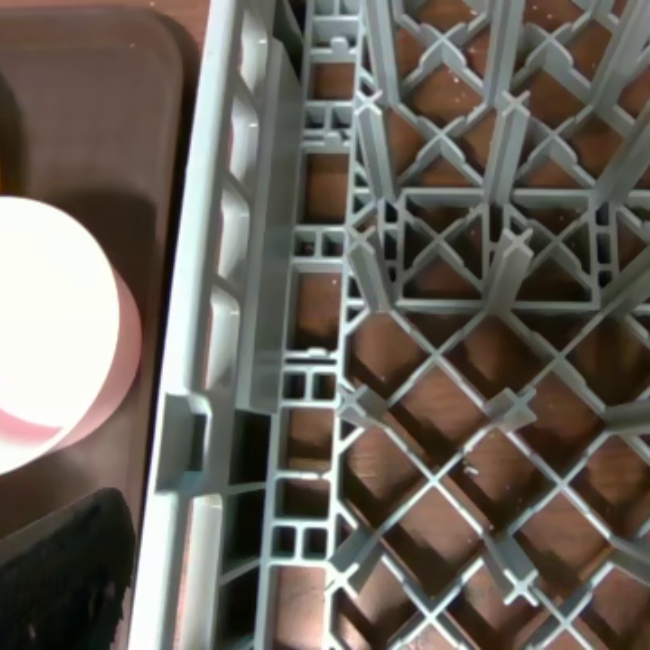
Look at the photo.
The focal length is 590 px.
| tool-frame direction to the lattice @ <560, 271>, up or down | down |
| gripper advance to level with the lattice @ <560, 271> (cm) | 19.3 |
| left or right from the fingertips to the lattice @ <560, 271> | right |
